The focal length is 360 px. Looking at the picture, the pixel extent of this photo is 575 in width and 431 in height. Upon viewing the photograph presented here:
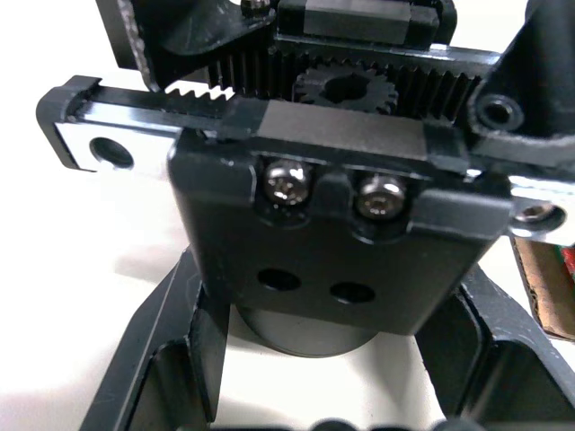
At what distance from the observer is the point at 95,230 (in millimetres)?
105

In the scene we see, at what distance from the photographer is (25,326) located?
3.44 inches

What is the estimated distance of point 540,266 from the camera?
101mm

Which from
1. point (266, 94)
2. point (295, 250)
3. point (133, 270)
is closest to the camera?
point (295, 250)

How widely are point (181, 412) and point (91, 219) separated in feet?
0.230

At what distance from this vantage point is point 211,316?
6.8 centimetres

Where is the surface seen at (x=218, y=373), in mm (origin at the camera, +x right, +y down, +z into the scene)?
(-13, 33, 71)

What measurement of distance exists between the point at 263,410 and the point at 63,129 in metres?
0.068

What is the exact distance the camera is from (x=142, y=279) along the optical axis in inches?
3.74

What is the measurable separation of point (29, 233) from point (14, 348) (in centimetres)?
3.5

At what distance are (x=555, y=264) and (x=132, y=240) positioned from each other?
124mm

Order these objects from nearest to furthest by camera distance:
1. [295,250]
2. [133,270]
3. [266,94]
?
[295,250], [266,94], [133,270]

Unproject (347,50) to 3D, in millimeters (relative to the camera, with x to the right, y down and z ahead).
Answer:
(11, -28, 62)

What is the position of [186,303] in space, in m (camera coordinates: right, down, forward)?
(-0.017, 0.016, 0.063)

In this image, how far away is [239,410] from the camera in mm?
78

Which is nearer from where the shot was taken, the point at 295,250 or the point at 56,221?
the point at 295,250

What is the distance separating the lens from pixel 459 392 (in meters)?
0.063

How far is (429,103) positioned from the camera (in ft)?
0.211

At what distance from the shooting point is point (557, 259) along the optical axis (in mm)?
102

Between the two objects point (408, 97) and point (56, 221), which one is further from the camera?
point (56, 221)

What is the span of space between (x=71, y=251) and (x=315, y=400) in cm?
7.8

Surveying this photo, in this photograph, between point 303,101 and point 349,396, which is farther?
point 349,396
